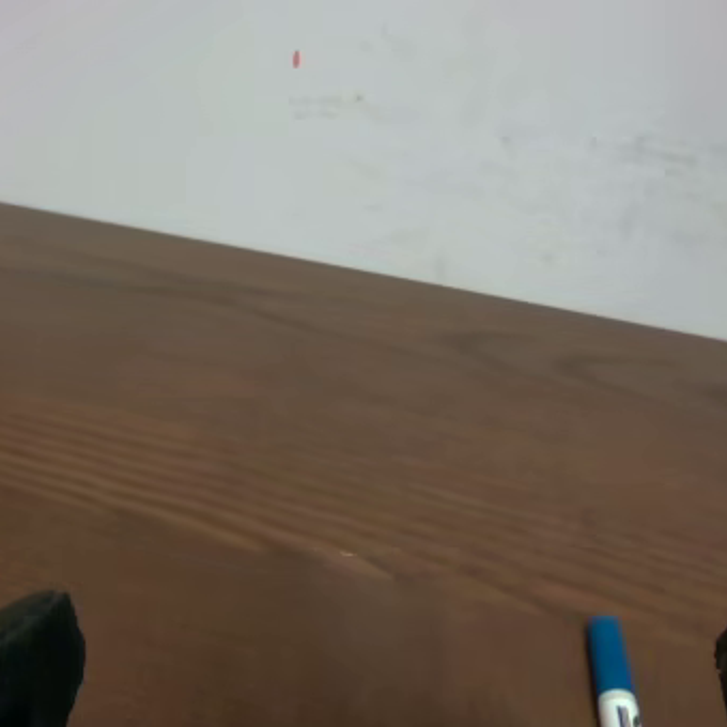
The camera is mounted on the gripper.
up or down in the cam view to aim at the blue marker at x=616, y=704
Answer in a sentence.
Answer: In the wrist camera image, pointing straight at the blue marker at x=616, y=704 requires the gripper to move down.
Is the gripper currently to the right of the blue marker at x=616, y=704, so that it must move left? Reply YES or NO.
Answer: NO
What distance along the pointing axis separates the jaws from the blue marker at x=616, y=704? Answer in a sentence.
Answer: The gripper's remaining advance to be level with the blue marker at x=616, y=704 is 0.11 m.
